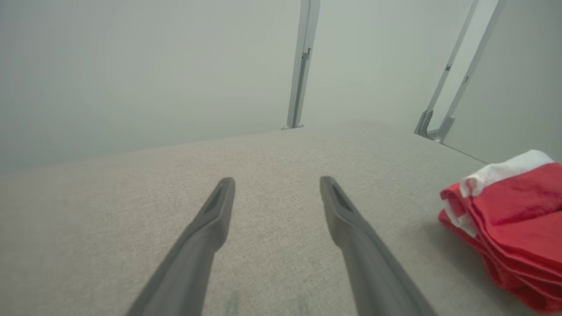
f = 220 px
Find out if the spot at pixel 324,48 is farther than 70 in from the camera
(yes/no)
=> No
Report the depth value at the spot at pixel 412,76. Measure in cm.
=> Approx. 105.3 cm
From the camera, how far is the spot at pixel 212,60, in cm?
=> Approx. 57.8 cm
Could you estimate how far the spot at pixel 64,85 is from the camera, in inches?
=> Approx. 17.7 in
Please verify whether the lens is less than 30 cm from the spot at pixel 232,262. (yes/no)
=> Yes
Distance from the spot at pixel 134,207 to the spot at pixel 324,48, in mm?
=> Approx. 746 mm
